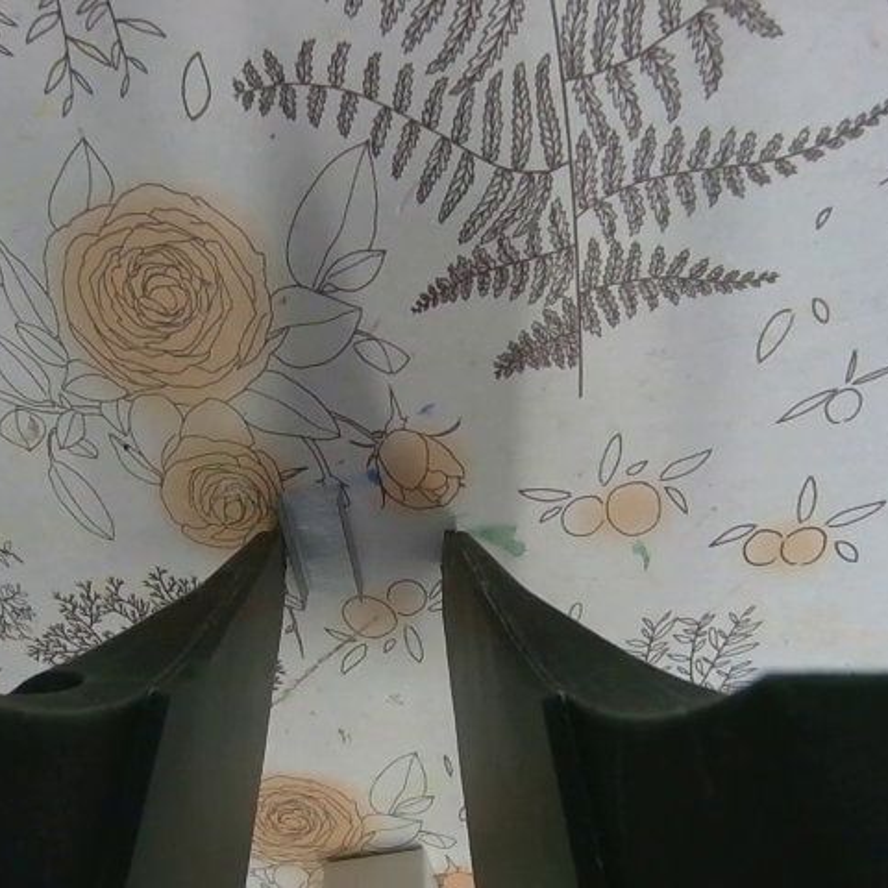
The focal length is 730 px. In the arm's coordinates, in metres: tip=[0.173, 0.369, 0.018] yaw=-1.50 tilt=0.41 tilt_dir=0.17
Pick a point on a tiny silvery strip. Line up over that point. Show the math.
Tiny silvery strip: pixel (320, 550)
Spot straight below the gripper: (362, 538)
Error right in the picture ≈ -0.008 m
Error up in the picture ≈ -0.003 m
Picture right, in the arm's axes = (cos(yaw), sin(yaw)) = (cos(-1.50), sin(-1.50)) = (0.071, -0.997)
Picture up, in the arm's axes = (-sin(yaw), cos(yaw)) = (0.997, 0.071)
Move = error right × picture right + error up × picture up = -0.008 × (0.071, -0.997) + (-0.003) × (0.997, 0.071) = (-0.004, 0.008) m
New position = tip + move = (0.173, 0.369) + (-0.004, 0.008) = (0.169, 0.377) m
Distance to move = √((-0.004)² + 0.008²) = 0.009 m
Lined up before moving (within 0.02 m)? 0.009 < 0.02, so yes
